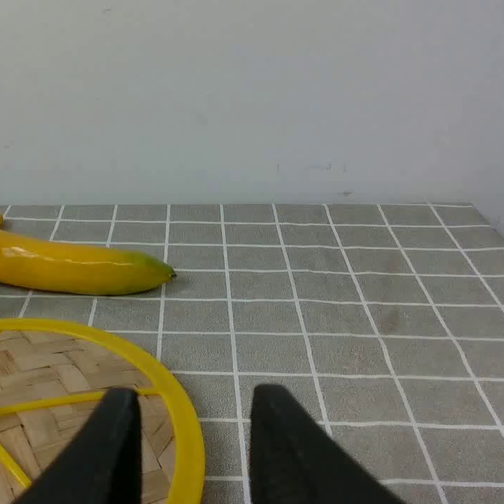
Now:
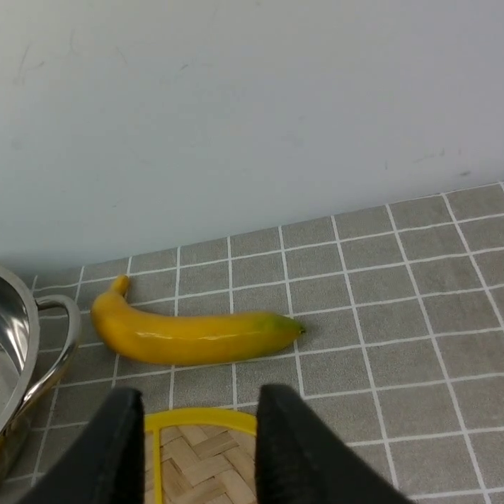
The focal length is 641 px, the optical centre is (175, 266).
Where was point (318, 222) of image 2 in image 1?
[207, 207]
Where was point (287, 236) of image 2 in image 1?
[174, 213]
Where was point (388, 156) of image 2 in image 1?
[281, 155]
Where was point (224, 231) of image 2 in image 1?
[112, 199]
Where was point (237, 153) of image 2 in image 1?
[142, 114]
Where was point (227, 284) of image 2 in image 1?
[105, 239]
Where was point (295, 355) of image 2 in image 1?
[161, 299]
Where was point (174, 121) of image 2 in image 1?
[86, 63]
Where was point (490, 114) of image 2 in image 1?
[376, 133]
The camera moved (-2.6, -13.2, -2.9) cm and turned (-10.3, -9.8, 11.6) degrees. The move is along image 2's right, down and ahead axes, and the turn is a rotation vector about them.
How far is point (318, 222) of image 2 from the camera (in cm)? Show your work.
Match in image 1: (207, 207)
Lens distortion: small
With the camera's turn undone = (207, 207) rotated by (10.3, 9.8, -11.6) degrees = (296, 68)
Shift in y = 68 − 222 = -154 px
Pixels from centre = 68 − 266 = -198 px
Depth = (focal length × move down − pixels from centre × move ahead) / shift = (641 × (-13.2) − (-198) × (-2.9)) / (-154) = (-8461.2 − 574.2) / (-154) = -9035.4 / (-154) = 58.7 cm
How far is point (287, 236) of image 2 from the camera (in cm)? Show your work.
Match in image 1: (174, 213)
Lens distortion: small
With the camera's turn undone = (174, 213) rotated by (10.3, 9.8, -11.6) degrees = (263, 83)
Shift in y = 83 − 236 = -153 px
Pixels from centre = 83 − 266 = -183 px
Depth = (focal length × move down − pixels from centre × move ahead) / shift = (641 × (-13.2) − (-183) × (-2.9)) / (-153) = (-8461.2 − 530.7) / (-153) = -8991.9 / (-153) = 58.8 cm
